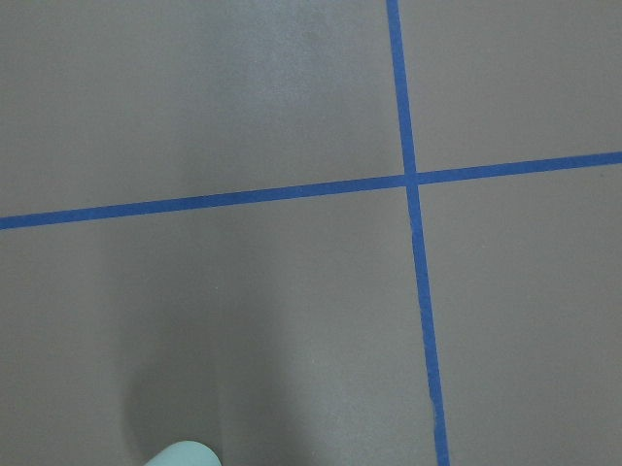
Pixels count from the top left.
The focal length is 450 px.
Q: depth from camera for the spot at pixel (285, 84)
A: 38 cm
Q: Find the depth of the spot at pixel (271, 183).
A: 38 cm
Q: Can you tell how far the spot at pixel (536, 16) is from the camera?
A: 39 cm
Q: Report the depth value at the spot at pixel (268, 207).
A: 38 cm
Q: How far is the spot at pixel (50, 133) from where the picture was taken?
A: 38 cm
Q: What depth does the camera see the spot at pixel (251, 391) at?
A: 37 cm
